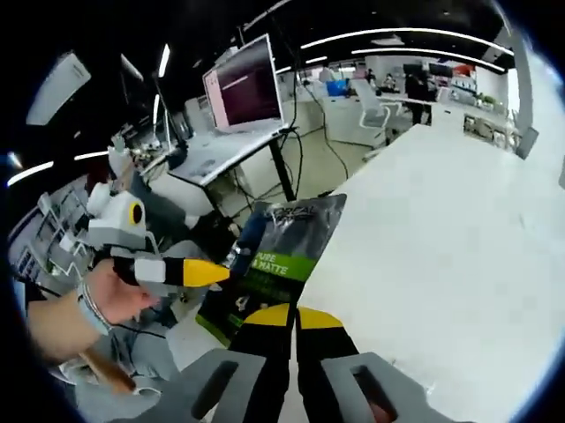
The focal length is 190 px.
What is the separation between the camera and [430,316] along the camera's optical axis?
0.154 metres

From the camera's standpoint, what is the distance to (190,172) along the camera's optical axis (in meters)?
0.373

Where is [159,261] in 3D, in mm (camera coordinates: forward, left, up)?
(134, 122, -37)

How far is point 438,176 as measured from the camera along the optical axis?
1.130 feet

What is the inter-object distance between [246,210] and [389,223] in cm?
165.8

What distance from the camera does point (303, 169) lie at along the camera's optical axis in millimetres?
2261

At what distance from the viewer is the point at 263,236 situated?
0.576 ft

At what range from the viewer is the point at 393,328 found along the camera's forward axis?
0.163 meters

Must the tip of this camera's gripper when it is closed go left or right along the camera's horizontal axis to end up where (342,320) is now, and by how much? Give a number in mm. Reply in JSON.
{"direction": "right", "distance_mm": 45}

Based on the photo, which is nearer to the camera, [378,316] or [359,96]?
[378,316]

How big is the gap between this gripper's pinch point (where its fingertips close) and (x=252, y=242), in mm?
82

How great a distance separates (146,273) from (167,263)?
0.024 meters

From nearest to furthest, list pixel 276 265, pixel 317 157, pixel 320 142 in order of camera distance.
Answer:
pixel 276 265 < pixel 317 157 < pixel 320 142

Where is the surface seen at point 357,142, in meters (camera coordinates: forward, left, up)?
(2.416, -0.900, 1.130)

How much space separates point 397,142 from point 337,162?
5.654 ft

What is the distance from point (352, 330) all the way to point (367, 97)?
225.1 centimetres

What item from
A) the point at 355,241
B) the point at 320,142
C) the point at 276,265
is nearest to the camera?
the point at 276,265

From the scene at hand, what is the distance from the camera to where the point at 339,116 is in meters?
2.313

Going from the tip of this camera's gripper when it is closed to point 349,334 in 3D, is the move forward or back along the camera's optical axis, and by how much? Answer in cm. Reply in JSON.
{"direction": "forward", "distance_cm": 4.7}

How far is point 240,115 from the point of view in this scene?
0.470 meters

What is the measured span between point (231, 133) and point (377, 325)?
1.920ft

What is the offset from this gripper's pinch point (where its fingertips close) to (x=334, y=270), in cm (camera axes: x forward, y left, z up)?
(12.0, -4.3, -1.3)

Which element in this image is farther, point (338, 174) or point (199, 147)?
point (338, 174)

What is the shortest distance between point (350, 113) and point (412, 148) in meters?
2.095

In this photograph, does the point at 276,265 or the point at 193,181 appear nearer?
the point at 276,265

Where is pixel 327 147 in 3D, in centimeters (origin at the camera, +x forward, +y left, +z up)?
(264.7, -50.6, 110.9)

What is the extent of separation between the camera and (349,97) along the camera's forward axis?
2006mm
